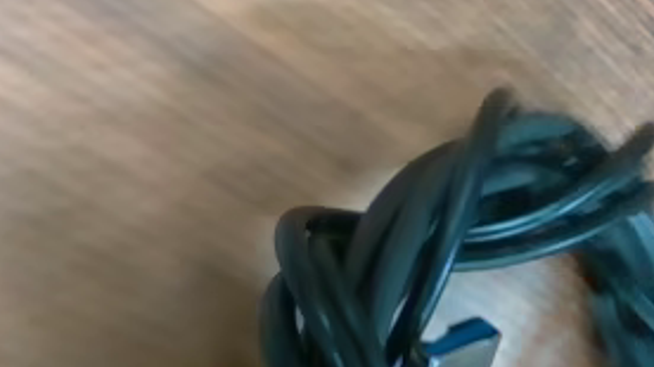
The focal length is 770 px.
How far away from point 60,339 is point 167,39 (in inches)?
1.71

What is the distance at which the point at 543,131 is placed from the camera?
0.120 meters

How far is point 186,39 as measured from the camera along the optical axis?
10.8 cm

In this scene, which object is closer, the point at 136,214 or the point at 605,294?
the point at 136,214

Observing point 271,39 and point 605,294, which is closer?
point 271,39

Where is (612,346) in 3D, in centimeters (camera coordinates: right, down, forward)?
(5.7, 3.3, 15.0)

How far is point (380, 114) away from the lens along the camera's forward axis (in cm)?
12.4

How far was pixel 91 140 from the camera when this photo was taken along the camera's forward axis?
0.103 metres

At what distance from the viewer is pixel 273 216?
116 mm

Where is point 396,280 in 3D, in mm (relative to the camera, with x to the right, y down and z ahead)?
(9, 12, 93)

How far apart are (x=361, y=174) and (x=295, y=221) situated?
0.085 ft

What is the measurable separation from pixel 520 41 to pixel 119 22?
69mm

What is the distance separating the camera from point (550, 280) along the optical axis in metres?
0.143

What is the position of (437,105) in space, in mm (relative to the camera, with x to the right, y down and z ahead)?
(18, -13, 129)

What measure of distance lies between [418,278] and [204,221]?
1.33 inches

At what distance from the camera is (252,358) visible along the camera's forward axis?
117 mm

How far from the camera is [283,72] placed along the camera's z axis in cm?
11.5

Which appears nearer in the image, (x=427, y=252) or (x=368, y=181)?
(x=427, y=252)

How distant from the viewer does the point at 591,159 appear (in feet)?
0.399

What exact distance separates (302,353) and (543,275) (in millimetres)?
67
